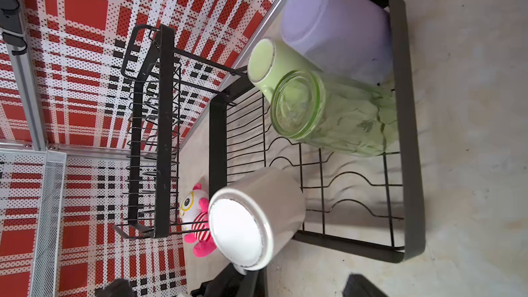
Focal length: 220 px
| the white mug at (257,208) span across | 4.4 inches |
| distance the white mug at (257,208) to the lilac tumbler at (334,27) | 7.1 inches |
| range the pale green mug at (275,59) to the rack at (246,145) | 9.6 inches |
